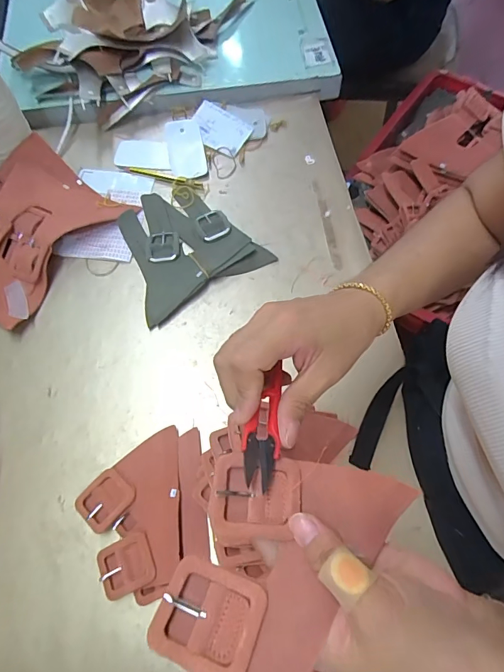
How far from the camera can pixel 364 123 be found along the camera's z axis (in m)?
1.550

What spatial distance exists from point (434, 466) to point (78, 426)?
0.381 m

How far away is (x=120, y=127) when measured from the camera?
628mm

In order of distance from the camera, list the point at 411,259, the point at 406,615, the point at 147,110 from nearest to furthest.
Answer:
the point at 406,615, the point at 411,259, the point at 147,110

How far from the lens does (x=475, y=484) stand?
0.333 m

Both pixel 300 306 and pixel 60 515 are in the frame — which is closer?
pixel 300 306

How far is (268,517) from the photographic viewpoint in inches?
9.03

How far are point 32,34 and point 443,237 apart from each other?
3.211 ft

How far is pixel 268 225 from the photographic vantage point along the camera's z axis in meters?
0.554

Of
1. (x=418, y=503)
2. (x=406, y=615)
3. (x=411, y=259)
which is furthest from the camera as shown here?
(x=418, y=503)

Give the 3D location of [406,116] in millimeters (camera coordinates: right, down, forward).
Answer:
(336, -474, 892)

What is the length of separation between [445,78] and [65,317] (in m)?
0.963

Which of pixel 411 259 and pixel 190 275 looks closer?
pixel 411 259

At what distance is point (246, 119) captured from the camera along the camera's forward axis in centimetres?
61.9

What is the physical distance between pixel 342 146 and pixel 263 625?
1680 millimetres

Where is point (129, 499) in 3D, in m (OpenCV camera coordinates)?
(-0.123, 0.166, 0.401)

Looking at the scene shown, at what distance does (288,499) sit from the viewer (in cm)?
23.4

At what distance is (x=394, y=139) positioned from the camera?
0.904 meters

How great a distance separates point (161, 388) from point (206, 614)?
0.282m

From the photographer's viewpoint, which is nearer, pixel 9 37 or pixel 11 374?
pixel 11 374

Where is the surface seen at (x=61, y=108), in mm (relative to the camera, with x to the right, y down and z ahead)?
(-287, -339, 620)

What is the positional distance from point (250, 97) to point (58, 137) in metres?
0.307

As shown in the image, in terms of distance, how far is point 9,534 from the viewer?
0.410 meters
